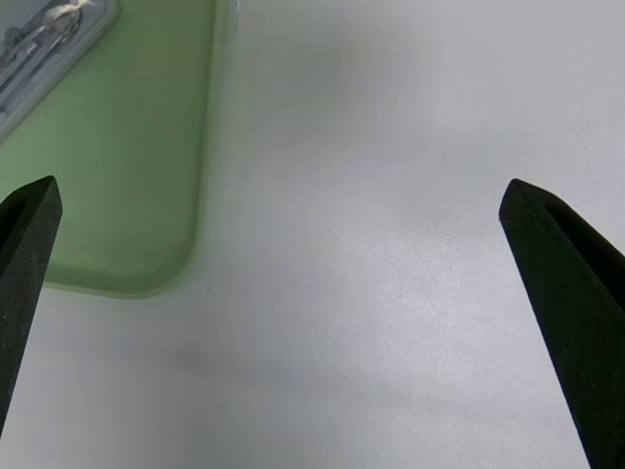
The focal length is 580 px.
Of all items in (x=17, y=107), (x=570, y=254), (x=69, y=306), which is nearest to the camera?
(x=570, y=254)

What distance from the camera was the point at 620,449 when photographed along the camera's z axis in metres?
0.084

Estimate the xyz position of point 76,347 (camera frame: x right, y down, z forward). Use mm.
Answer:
(-111, 53, 259)

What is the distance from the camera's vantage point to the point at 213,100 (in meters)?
0.233

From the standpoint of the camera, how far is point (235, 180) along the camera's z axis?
0.241m

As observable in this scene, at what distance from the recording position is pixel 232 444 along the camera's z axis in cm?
26.9

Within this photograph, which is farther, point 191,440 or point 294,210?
point 191,440

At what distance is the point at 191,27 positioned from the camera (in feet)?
0.738

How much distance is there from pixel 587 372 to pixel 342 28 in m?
0.172

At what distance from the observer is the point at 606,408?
0.086 meters

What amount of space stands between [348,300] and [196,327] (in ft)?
0.223

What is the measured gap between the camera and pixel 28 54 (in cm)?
21.6

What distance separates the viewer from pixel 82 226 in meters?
0.244

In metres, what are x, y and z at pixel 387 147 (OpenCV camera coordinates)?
(0.029, -0.035, 0.238)

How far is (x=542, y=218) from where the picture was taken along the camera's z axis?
0.105 metres

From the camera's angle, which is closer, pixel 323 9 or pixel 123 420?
pixel 323 9

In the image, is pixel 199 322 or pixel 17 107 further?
pixel 199 322

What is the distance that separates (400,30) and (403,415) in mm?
163

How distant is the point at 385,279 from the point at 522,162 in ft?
0.231

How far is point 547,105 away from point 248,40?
11.8 cm

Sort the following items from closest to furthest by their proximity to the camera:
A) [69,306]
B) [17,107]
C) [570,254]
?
1. [570,254]
2. [17,107]
3. [69,306]

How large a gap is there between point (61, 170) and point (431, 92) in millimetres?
157

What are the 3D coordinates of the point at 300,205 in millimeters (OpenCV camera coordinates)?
(-6, -12, 243)
